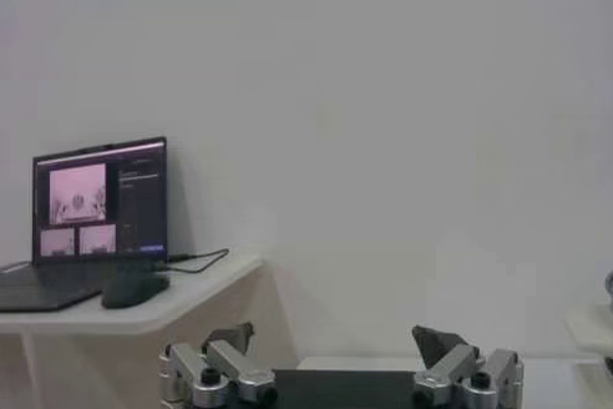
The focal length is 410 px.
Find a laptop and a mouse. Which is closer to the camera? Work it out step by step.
Laptop: at (99, 185), depth ≈ 85.2 cm
Mouse: at (132, 287), depth ≈ 56.2 cm
Compare the depths: 56.2 < 85.2
Closer: mouse
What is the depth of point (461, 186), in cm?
68.9
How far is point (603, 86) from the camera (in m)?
0.61
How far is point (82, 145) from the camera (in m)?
0.91
